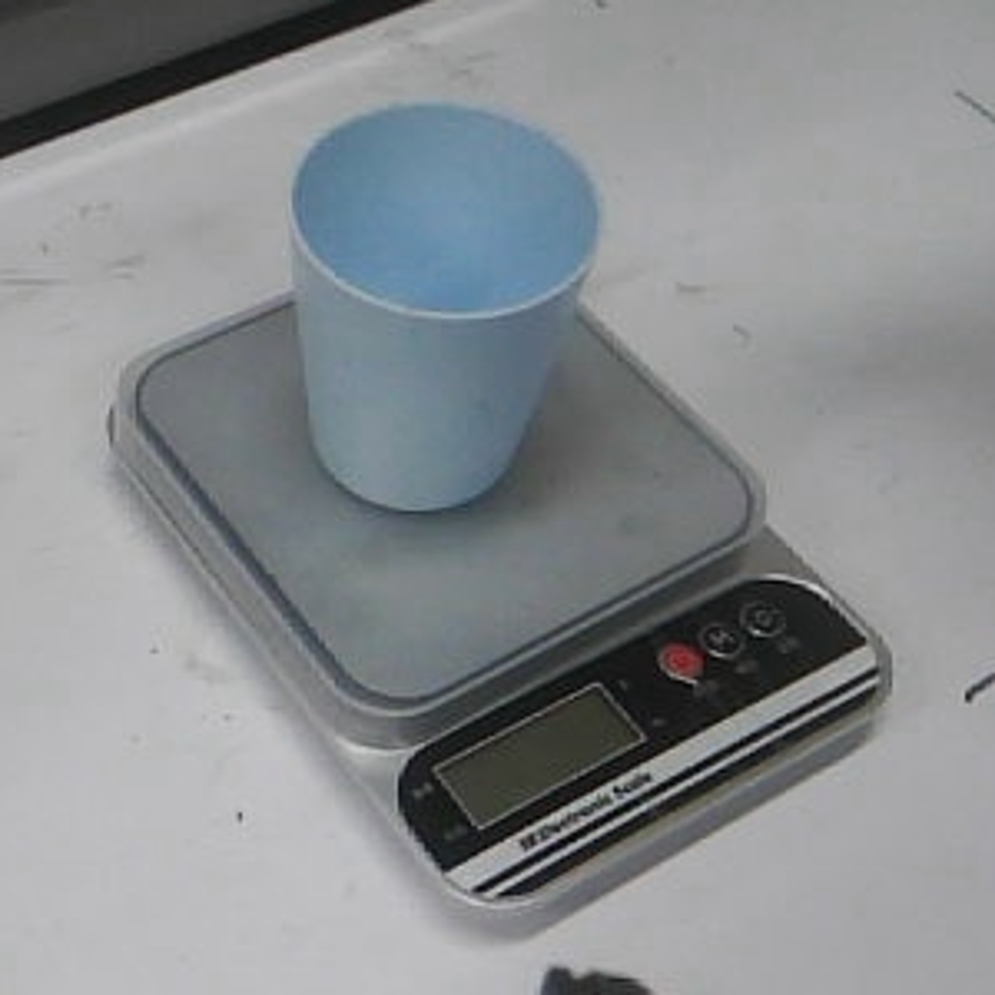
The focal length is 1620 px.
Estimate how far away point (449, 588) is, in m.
0.43
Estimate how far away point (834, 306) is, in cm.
54.9
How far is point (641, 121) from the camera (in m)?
0.60
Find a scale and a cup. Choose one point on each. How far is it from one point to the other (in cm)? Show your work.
Scale: pixel (565, 671), depth ≈ 43.0 cm
Cup: pixel (439, 220), depth ≈ 42.3 cm
Gap across the image ≈ 12.2 cm
Depth gap = 43.0 - 42.3 = 0.7 cm
Total distance = √(gap across the image² + depth gap²) = √(12.2² + 0.7²) = 12.2 cm
